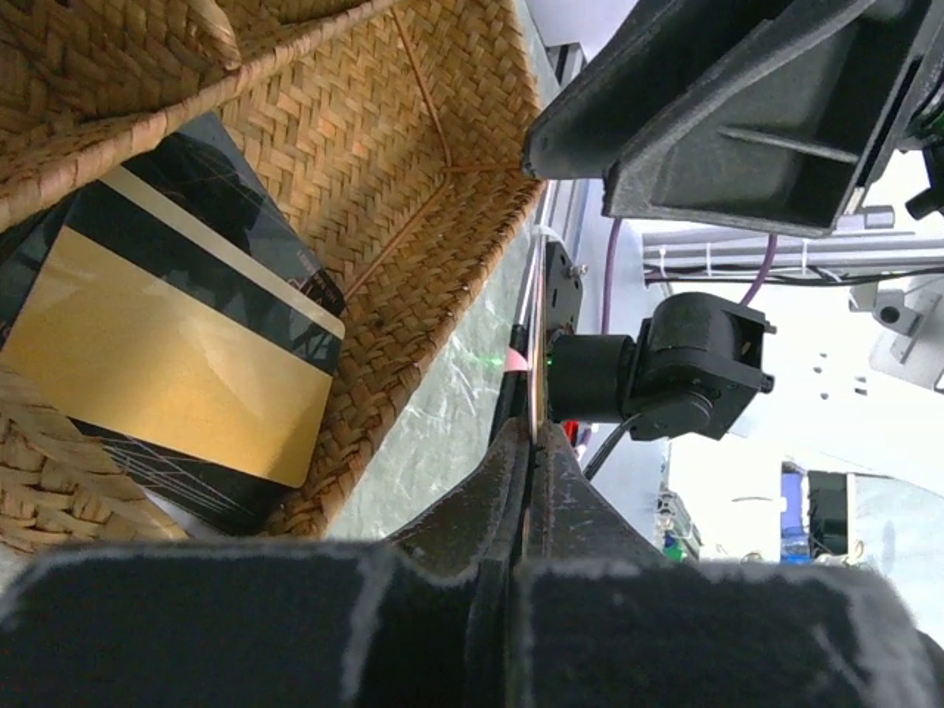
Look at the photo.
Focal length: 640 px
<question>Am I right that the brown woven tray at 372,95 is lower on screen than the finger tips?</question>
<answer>Nope.</answer>
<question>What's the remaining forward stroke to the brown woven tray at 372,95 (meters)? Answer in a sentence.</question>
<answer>The approach-axis offset between the TCP and the brown woven tray at 372,95 is 0.187 meters.</answer>
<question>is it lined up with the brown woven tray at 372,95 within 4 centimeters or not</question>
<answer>Nope</answer>
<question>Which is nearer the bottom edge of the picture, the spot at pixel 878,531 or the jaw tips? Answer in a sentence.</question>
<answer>The spot at pixel 878,531 is closer to the bottom edge than the jaw tips.</answer>
